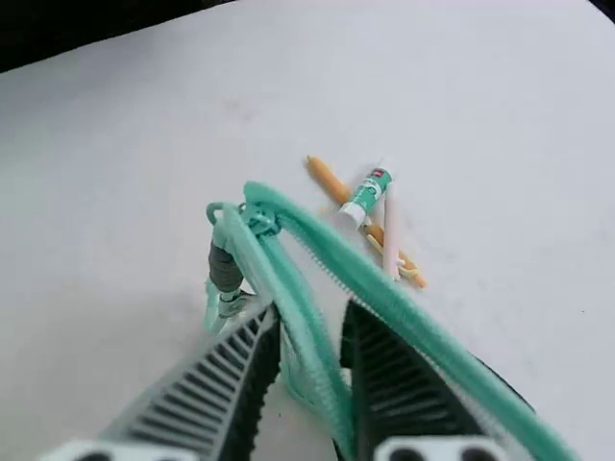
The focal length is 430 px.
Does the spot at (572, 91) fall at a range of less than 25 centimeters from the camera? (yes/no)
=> No
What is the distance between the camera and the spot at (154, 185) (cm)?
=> 35.3 centimeters
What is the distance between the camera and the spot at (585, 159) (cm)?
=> 39.2 centimeters
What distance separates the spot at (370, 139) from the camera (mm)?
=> 382 millimeters
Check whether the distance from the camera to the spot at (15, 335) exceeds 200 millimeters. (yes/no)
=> Yes
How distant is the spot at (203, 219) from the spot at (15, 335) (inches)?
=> 6.1 inches
